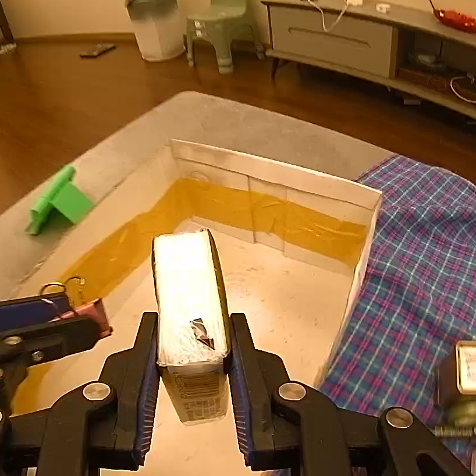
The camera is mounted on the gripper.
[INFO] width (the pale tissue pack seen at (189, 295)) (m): 0.02
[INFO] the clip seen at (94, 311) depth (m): 0.18
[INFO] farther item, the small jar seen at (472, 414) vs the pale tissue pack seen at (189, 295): small jar
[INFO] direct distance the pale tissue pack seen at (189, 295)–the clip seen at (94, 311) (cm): 8
